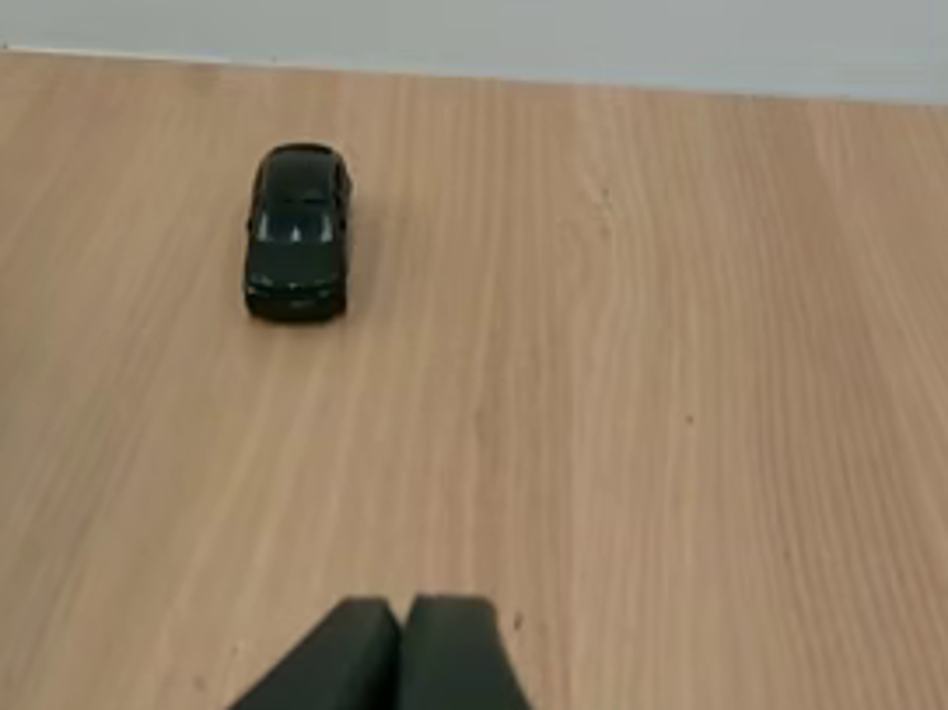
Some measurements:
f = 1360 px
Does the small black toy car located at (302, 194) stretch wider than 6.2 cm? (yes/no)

No.

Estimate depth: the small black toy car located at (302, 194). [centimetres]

About 38.0 cm.

